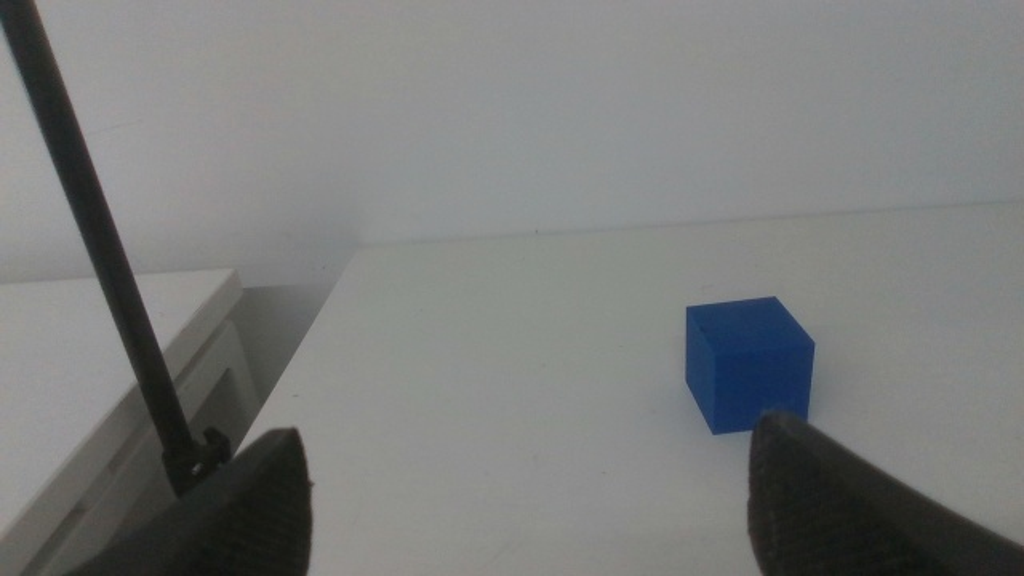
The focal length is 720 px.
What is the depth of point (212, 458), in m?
0.494
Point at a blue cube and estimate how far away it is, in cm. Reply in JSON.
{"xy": [751, 367], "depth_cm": 36.6}
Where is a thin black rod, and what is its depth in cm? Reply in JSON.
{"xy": [96, 240], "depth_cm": 42.4}
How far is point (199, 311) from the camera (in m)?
0.583
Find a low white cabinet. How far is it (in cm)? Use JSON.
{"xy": [96, 343], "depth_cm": 54.3}
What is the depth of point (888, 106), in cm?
58.0
